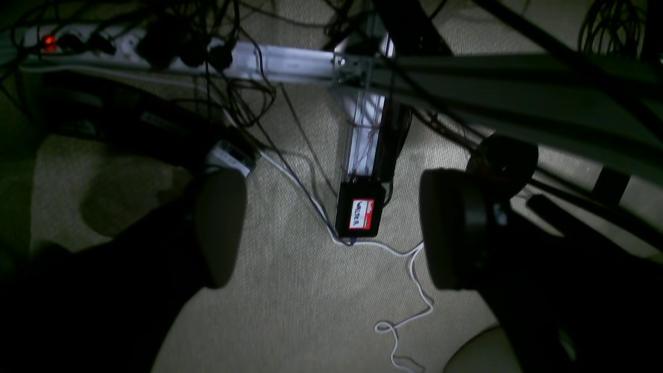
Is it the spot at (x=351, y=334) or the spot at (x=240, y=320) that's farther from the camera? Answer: the spot at (x=351, y=334)
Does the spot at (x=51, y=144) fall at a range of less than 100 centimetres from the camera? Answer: yes
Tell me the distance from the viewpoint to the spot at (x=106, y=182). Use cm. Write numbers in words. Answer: fifty-eight centimetres
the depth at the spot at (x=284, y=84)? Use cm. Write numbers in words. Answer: fifty-eight centimetres
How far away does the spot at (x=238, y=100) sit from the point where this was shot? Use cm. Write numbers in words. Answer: fifty-seven centimetres
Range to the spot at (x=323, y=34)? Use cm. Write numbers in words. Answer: fifty-two centimetres
